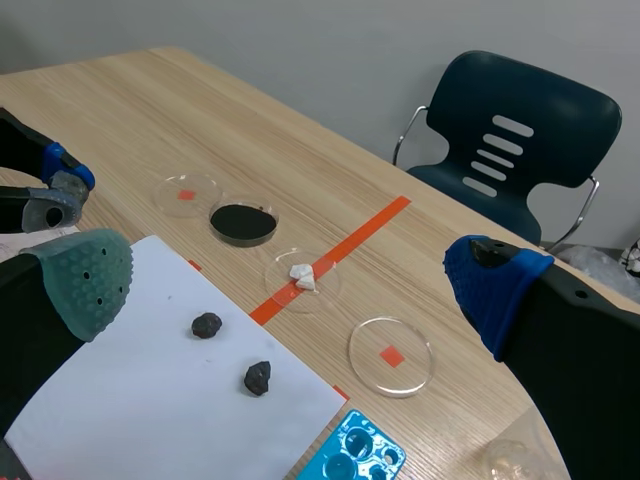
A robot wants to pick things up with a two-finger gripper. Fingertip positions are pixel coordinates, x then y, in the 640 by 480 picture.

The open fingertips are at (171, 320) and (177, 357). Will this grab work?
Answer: No

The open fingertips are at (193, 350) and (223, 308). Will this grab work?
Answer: Yes

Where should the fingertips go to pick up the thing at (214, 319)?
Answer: [[187, 308], [228, 346]]

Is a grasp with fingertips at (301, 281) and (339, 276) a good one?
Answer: No

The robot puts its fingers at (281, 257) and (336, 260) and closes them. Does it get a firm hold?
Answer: No

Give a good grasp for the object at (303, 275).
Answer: [[289, 258], [319, 301]]

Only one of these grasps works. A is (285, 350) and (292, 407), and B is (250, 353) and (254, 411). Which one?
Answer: B

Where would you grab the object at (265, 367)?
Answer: [[231, 379], [281, 381]]

